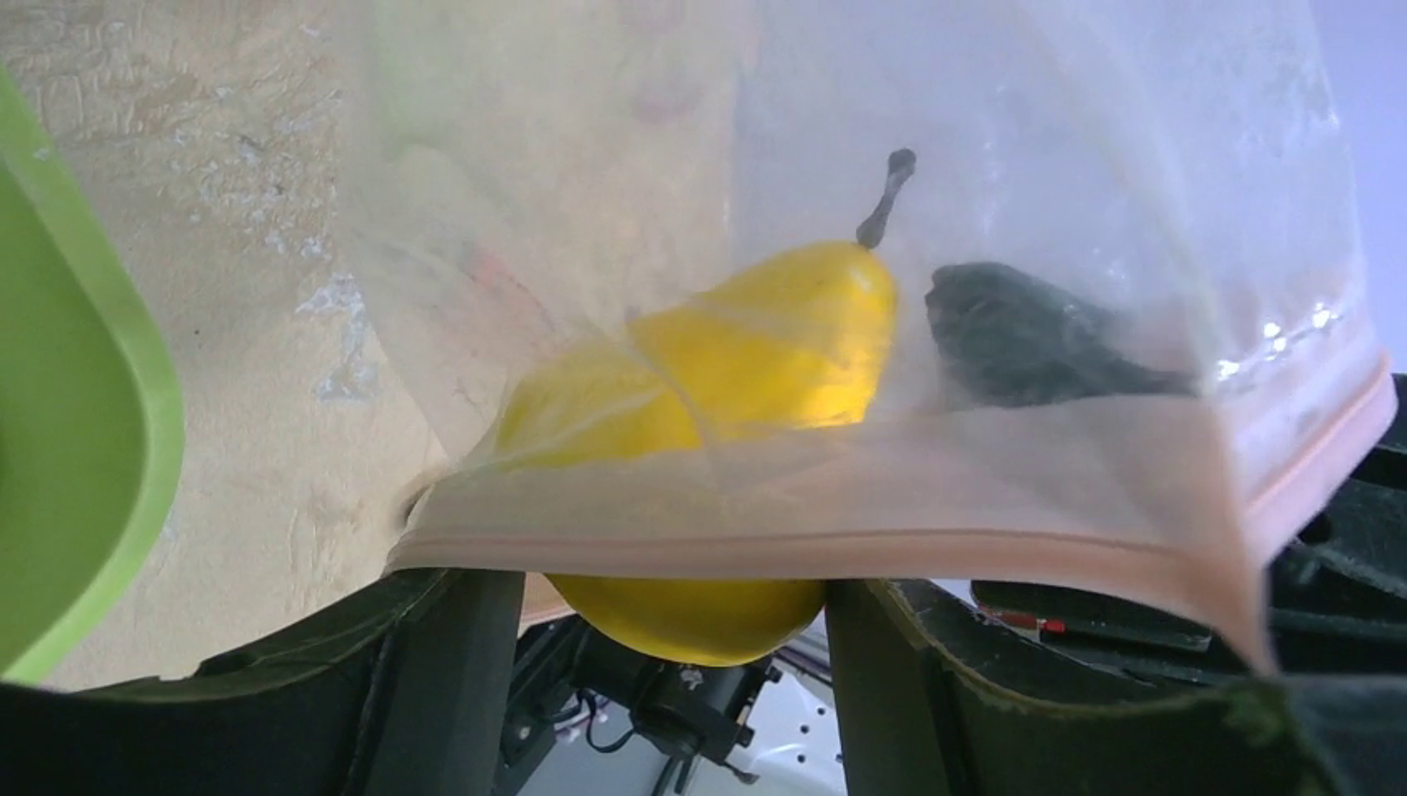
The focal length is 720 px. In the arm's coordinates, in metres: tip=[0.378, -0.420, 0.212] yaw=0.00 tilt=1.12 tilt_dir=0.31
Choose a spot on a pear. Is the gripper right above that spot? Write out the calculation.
Pear: pixel (749, 359)
Spot straight below the gripper: (134, 322)
Gap right in the picture: about 0.009 m
Gap up in the picture: about 0.035 m, after correcting for the viewing angle (in raw pixels, the point is below the landing spot)
Picture right, in the arm's axes = (cos(yaw), sin(yaw)) = (cos(0.00), sin(0.00)) = (1.000, 0.000)
Picture up, in the arm's axes = (-sin(yaw), cos(yaw)) = (0.000, 1.000)
Move = gap right * picture right + gap up * picture up = 0.009 * (1.000, 0.000) + 0.035 * (0.000, 1.000) = (0.009, 0.035) m
Target = tip + move = (0.378, -0.420) + (0.009, 0.035) = (0.387, -0.385) m
Length of the move = sqrt(0.009^2 + 0.035^2) = 0.036 m
Lined up (within 0.02 m)? 0.036 >= 0.02, so no
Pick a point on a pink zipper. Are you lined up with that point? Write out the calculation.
Pink zipper: pixel (830, 551)
Spot straight below the gripper: (134, 322)
Gap right in the picture: about -0.021 m, after correcting for the viewing angle (in raw pixels, the point is right of the landing spot)
Gap up in the picture: about 0.026 m, after correcting for the viewing angle (in raw pixels, the point is below the landing spot)
Picture right, in the arm's axes = (cos(yaw), sin(yaw)) = (cos(0.00), sin(0.00)) = (1.000, 0.000)
Picture up, in the arm's axes = (-sin(yaw), cos(yaw)) = (0.000, 1.000)
Move = gap right * picture right + gap up * picture up = -0.021 * (1.000, 0.000) + 0.026 * (0.000, 1.000) = (-0.021, 0.026) m
Target = tip + move = (0.378, -0.420) + (-0.021, 0.026) = (0.357, -0.394) m
Length of the move = sqrt((-0.021)^2 + 0.026^2) = 0.033 m
Lined up (within 0.02 m)? 0.033 >= 0.02, so no
